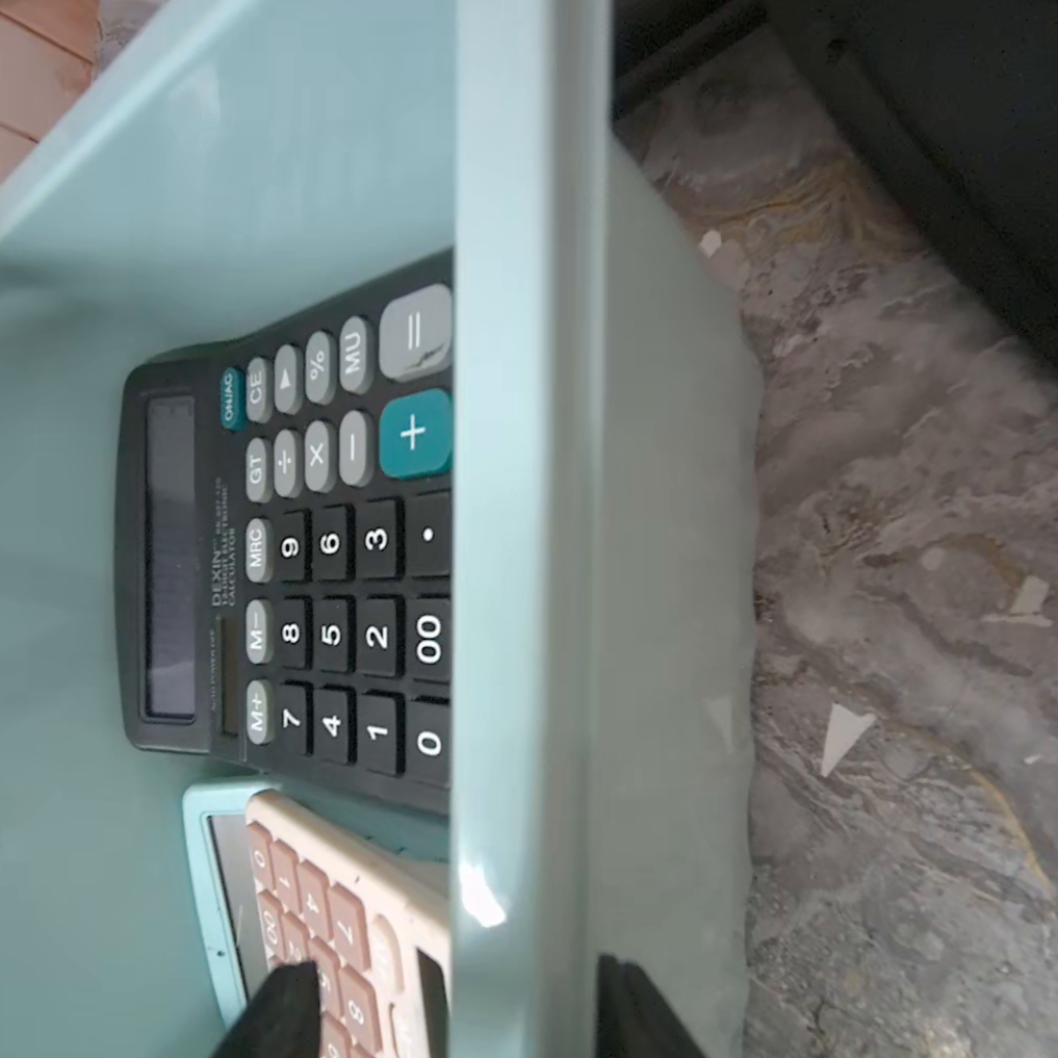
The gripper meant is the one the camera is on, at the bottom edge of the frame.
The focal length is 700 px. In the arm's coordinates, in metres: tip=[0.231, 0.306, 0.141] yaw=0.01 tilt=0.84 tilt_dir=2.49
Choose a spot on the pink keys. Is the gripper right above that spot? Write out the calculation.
Pink keys: pixel (357, 991)
Where the gripper would land: (778, 807)
Gap right in the picture ≈ -0.066 m
Gap up in the picture ≈ -0.035 m
Picture right, in the arm's axes = (cos(yaw), sin(yaw)) = (cos(0.01), sin(0.01)) = (1.000, 0.010)
Picture up, in the arm's axes = (-sin(yaw), cos(yaw)) = (-0.010, 1.000)
Move = gap right × picture right + gap up × picture up = -0.066 × (1.000, 0.010) + (-0.035) × (-0.010, 1.000) = (-0.066, -0.036) m
Target = tip + move = (0.231, 0.306) + (-0.066, -0.036) = (0.165, 0.270) m
Distance to move = √((-0.066)² + (-0.036)²) = 0.075 m
Lined up (within 0.02 m)? 0.075 ≥ 0.02, so no
